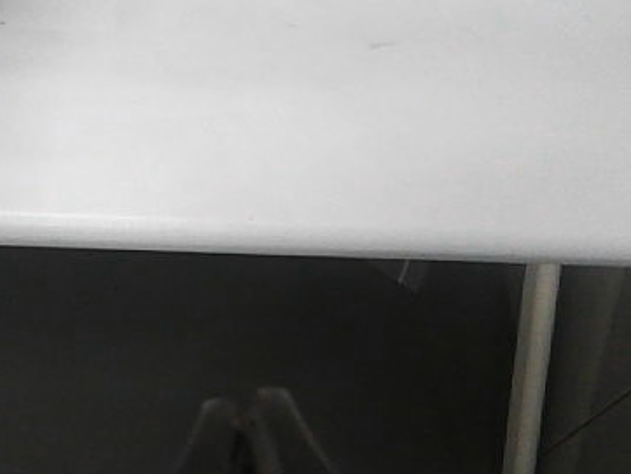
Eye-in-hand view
Prompt: Compute the depth of the table leg @ (530, 378) in camera coordinates. Report lengths in centimetres. Round it.
Response: ~98 cm

Prompt: Tell me the distance from the viewpoint to pixel (126, 417). Report lengths in centimetres. Round it.
Response: ~111 cm

Prompt: What's the distance to pixel (168, 355) from the camera position? Report lengths in centimetres. Round it.
Response: ~116 cm

Prompt: Q: distance between pixel (306, 123) and the table leg @ (530, 378)? Report lengths in centimetres. Round it.
Response: ~62 cm

Prompt: Which one is more distant from the lens: pixel (628, 142) or pixel (83, 237)?
Response: Pixel (628, 142)

Prompt: Roughly how far is pixel (83, 237) from pixel (271, 42) in the actual scene? Report lengths in centimetres. Round it.
Response: ~15 cm

